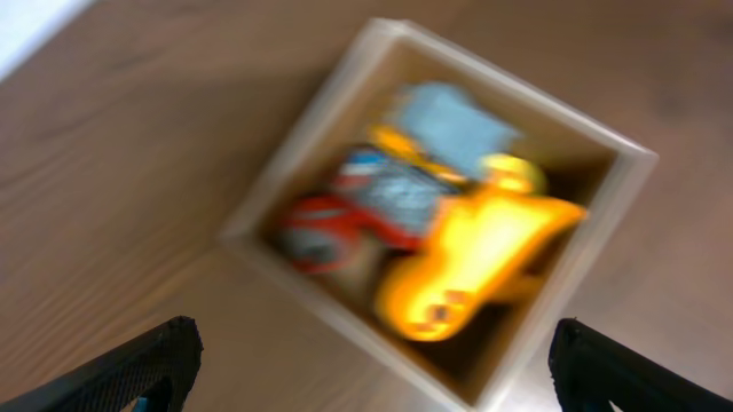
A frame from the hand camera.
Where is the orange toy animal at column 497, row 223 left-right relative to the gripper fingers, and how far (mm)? It's 84 mm to the right.
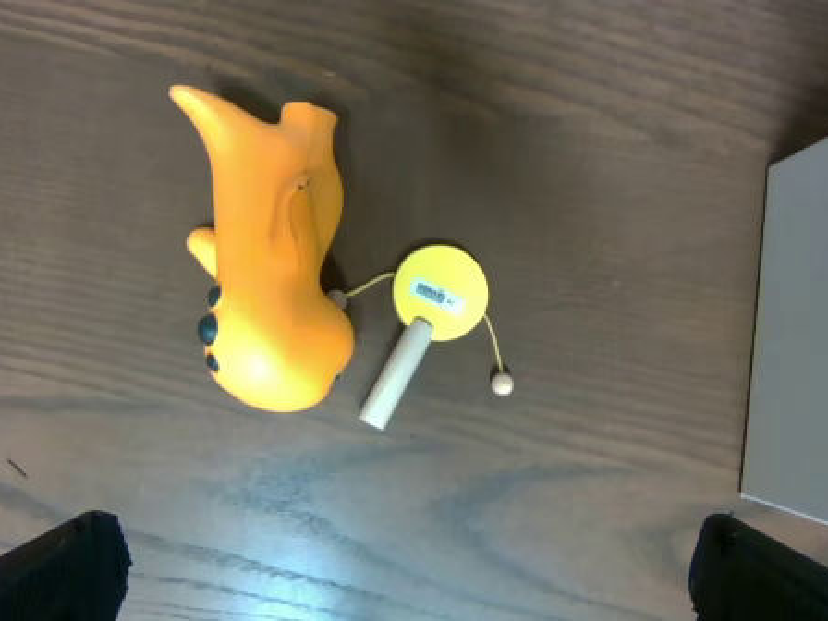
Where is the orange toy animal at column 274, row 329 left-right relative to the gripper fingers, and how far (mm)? It's 52 mm to the left.
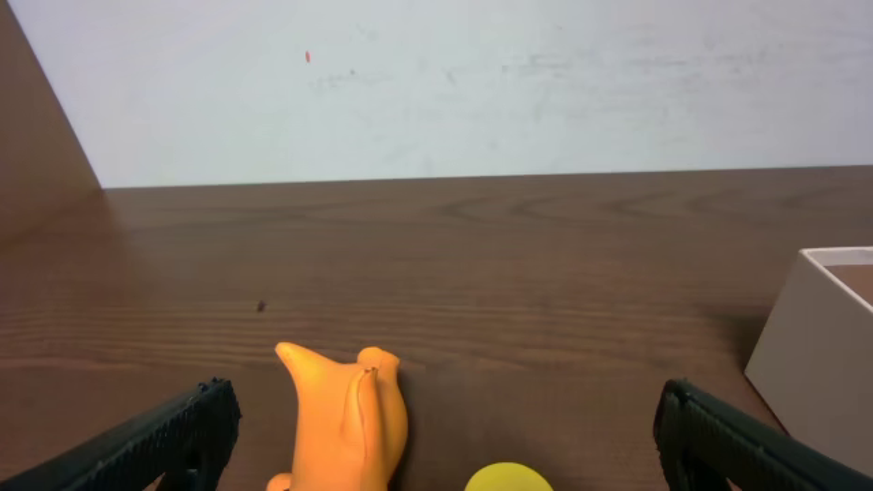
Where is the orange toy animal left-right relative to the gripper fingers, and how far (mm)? It's 41 mm to the left.
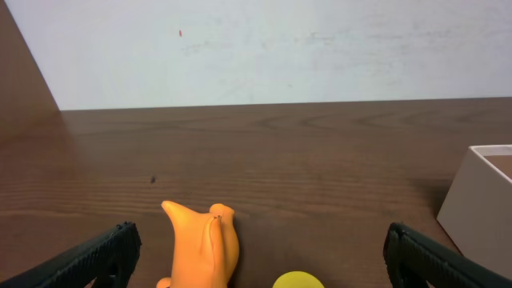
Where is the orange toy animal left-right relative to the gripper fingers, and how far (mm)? It's 41 mm to the left.
